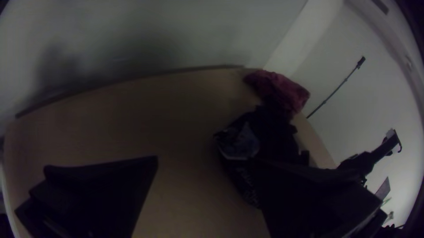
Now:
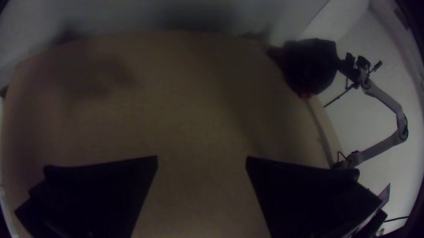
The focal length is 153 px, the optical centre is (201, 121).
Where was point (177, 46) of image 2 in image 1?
[150, 99]
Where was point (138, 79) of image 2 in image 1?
[117, 145]
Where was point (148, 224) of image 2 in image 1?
out of view
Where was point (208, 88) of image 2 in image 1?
[184, 142]
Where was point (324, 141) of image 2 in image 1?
[311, 159]
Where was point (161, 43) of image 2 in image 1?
[134, 99]
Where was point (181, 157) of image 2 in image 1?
[166, 214]
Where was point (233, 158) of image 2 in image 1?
[213, 206]
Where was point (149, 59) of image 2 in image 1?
[125, 121]
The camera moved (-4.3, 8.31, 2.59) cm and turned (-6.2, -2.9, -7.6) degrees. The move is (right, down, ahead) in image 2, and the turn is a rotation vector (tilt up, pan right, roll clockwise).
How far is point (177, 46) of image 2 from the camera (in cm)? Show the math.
Match in image 1: (150, 99)
Lens distortion: too large to triangulate
Depth by eye ~ 37.3 cm
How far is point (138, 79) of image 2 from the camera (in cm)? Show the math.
Match in image 1: (117, 145)
Lens distortion: too large to triangulate
Depth by eye ~ 28.2 cm
